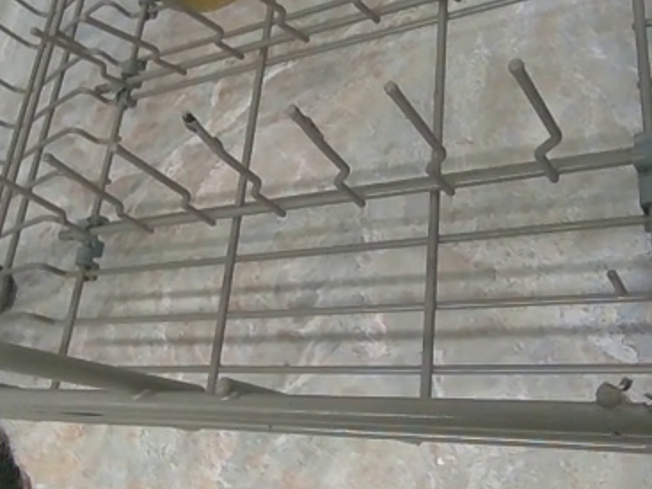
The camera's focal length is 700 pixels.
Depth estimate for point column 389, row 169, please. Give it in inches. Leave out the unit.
14
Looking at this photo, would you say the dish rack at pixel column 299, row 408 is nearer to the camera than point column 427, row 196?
yep
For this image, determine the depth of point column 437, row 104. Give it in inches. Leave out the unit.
14
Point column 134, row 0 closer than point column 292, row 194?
nope
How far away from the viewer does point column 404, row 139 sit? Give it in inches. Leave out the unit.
14
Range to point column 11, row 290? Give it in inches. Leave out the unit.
19
